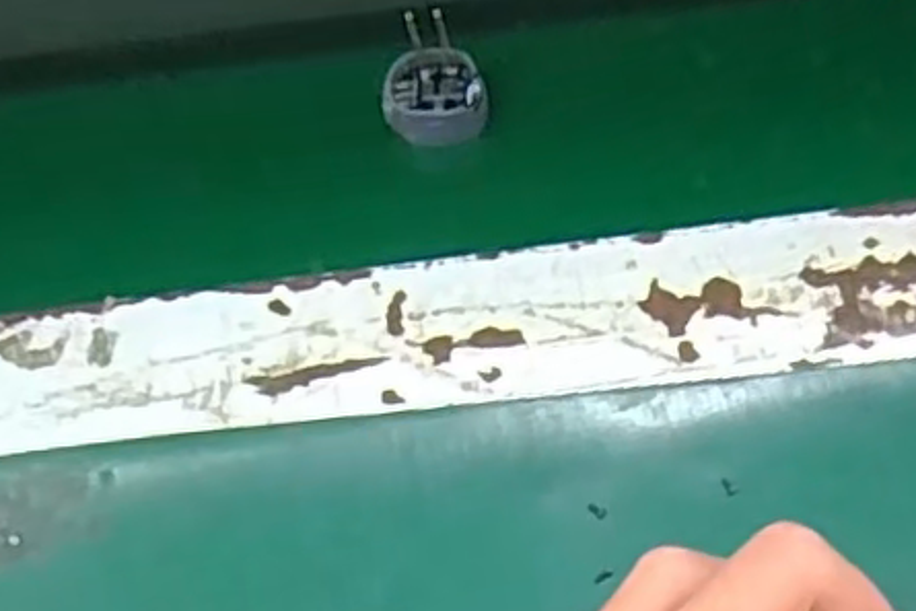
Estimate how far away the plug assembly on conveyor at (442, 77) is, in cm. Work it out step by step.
Edges: (435, 6), (435, 147)
Physical size ≈ 4.1 cm
Apparent size = 147 − 6 = 141 px
Focal length ≈ 1210 px
Depth = focal length × physical size / apparent size = 1210 × 4.1 / 141 = 35.2 cm
